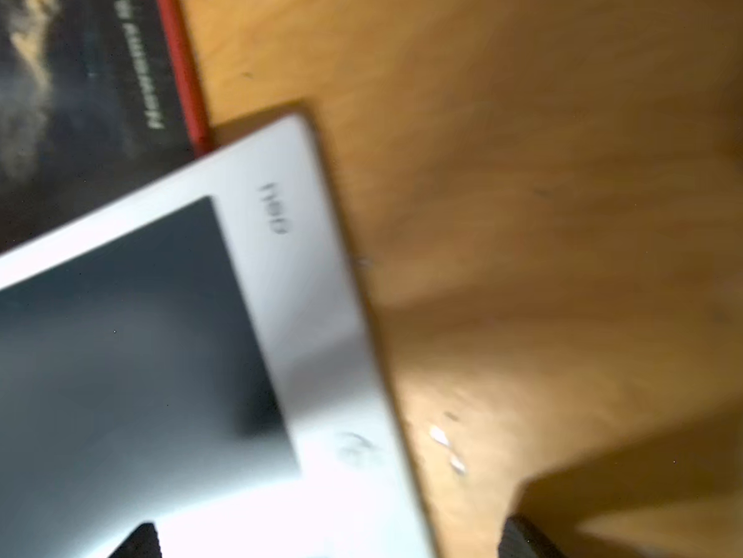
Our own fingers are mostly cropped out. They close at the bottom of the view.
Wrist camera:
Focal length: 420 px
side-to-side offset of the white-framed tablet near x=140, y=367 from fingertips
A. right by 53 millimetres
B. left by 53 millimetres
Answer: B
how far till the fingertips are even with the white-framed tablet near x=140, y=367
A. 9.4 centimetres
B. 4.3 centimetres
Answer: B
